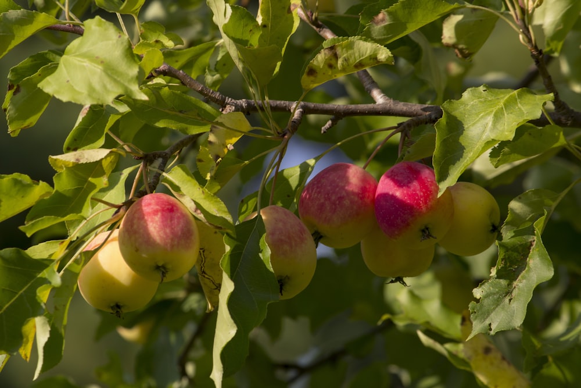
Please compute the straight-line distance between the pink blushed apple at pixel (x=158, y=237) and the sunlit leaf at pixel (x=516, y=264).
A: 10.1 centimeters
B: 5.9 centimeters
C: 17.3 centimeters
C
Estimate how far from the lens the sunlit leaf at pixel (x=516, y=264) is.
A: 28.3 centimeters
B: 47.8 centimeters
B
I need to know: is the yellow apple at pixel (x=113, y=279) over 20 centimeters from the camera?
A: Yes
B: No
A
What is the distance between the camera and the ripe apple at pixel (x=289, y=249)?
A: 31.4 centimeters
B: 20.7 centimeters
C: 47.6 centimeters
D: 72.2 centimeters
C
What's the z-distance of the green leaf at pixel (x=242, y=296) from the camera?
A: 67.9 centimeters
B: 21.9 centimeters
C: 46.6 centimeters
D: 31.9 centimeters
C
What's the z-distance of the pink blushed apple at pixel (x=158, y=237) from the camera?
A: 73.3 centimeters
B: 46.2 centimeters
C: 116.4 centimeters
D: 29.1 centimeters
B
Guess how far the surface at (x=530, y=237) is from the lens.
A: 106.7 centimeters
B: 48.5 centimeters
B
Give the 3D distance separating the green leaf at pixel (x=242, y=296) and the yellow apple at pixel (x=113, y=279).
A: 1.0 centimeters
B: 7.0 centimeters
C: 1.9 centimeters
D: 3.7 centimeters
B
